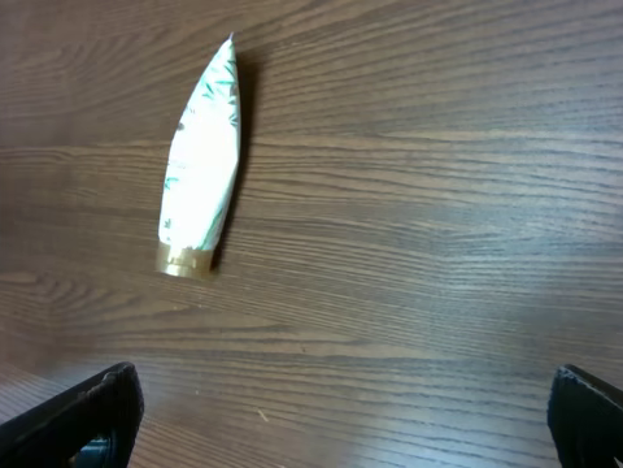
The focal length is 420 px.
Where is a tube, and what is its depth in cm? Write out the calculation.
Position in the image: (200, 161)
Edges: (182, 275), (226, 40)
Apparent size = sqrt((226 - 182)^2 + (275 - 40)^2) = 239 px
Physical size ≈ 20.3 cm
Depth = focal length * physical size / apparent size = 420 * 20.3 / 239 = 35.7 cm
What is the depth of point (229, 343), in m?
0.39
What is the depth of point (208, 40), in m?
0.41
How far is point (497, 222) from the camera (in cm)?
29.4
